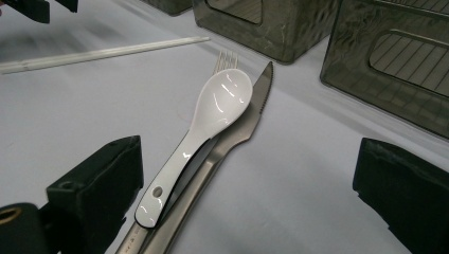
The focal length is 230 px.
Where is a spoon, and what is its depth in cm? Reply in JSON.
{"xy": [227, 92], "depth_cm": 18.7}
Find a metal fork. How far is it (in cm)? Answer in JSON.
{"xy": [139, 236], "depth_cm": 13.5}
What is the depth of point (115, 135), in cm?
19.0
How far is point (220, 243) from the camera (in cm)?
13.0
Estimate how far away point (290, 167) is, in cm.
15.6
